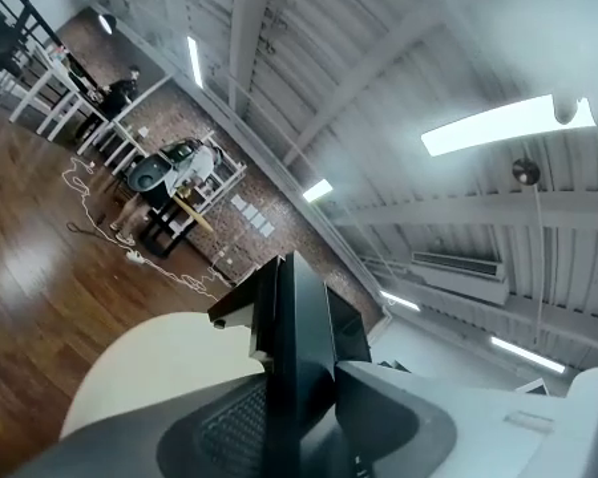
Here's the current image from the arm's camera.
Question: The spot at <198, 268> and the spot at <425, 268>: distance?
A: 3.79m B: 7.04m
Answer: A

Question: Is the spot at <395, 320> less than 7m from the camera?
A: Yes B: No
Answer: A

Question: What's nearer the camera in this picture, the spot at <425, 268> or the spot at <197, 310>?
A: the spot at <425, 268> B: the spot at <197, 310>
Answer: B

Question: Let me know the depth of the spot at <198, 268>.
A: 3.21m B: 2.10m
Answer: A

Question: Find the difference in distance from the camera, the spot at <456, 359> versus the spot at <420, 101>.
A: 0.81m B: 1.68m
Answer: B

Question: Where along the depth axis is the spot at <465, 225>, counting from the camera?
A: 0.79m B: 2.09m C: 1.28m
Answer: B

